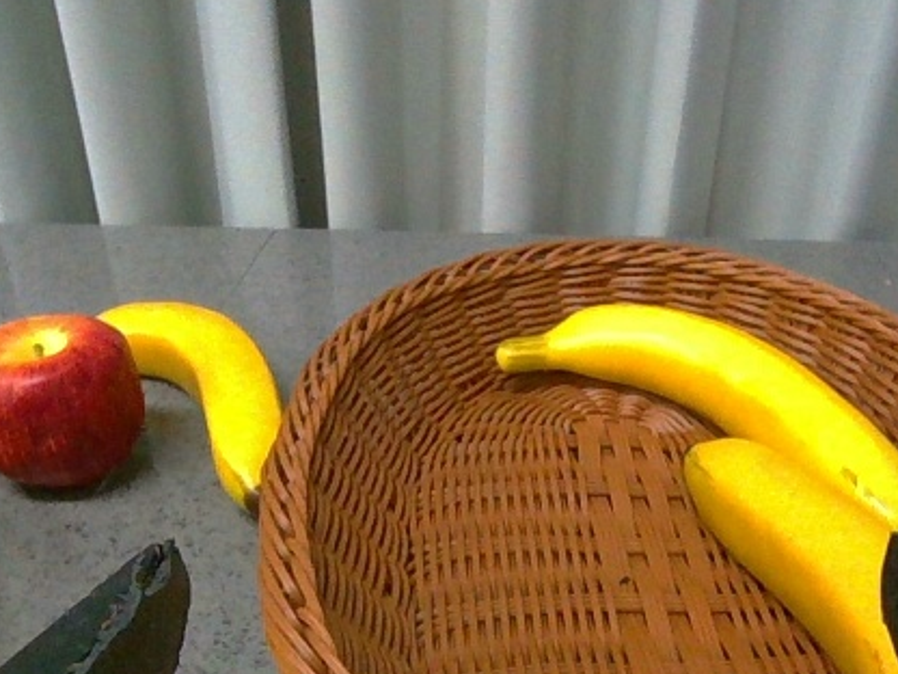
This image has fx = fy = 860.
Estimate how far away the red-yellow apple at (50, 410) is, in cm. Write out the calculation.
Physical size ~ 7.3 cm
Endpoints: (50, 314), (50, 487)
Size in pixels = 487 - 314 = 173 px
Depth = focal length * physical size / size in pixels = 860 * 7.3 / 173 = 36.3 cm
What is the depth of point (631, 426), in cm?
38.6
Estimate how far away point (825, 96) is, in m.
0.602
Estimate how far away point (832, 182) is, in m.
0.628
